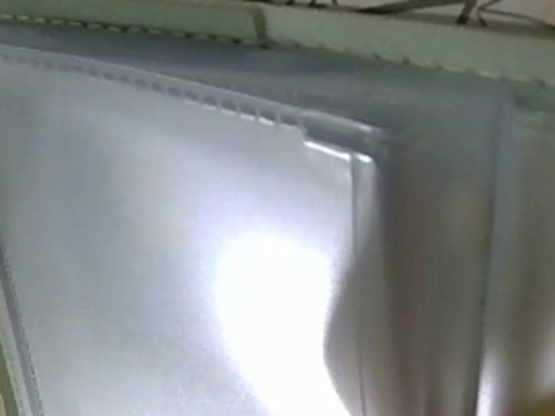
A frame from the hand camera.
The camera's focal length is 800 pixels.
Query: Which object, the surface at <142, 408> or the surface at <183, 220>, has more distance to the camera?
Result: the surface at <142, 408>
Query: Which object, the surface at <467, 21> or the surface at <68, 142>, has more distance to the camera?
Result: the surface at <68, 142>
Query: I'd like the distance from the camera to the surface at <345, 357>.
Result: ~7.9 cm
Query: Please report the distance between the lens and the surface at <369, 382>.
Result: ~7.8 cm
